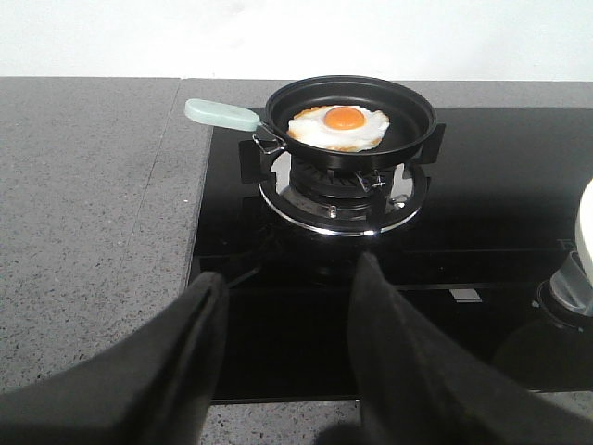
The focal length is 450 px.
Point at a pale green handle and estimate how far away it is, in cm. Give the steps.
Pixel: (205, 111)
Endpoints: (184, 108), (259, 122)
Span in pixels = √((259 − 184)² + (122 − 108)²) = 76 px
Real span ≈ 6.3 cm
Distance = focal length × real span / span in pixels = 450 × 6.3 / 76 = 37.3 cm
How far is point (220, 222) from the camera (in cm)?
43.9
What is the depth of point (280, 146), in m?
0.427
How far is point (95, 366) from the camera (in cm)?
7.4
